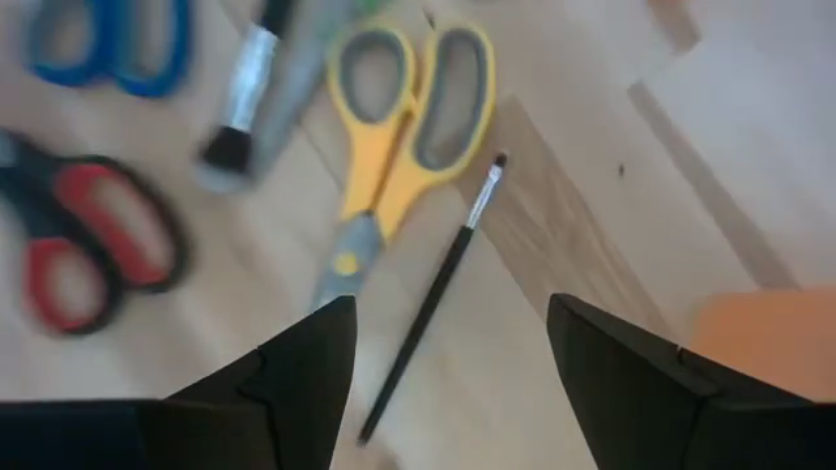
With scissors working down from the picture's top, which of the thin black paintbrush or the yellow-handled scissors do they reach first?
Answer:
The yellow-handled scissors.
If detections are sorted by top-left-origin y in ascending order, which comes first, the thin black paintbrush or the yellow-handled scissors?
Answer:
The yellow-handled scissors.
